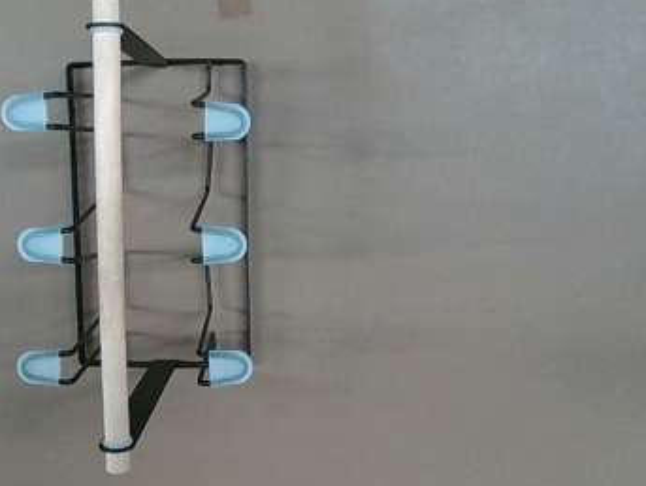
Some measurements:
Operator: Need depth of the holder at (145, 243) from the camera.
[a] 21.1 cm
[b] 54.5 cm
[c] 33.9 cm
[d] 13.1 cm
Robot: b
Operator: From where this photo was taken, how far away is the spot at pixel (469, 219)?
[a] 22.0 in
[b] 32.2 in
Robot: a
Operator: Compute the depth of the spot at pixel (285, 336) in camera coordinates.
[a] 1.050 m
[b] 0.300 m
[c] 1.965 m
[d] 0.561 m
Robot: d
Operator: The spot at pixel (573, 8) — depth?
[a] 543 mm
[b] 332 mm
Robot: a
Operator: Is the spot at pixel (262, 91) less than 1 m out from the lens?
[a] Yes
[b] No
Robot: a
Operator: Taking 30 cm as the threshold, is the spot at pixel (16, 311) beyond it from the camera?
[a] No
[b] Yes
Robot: b
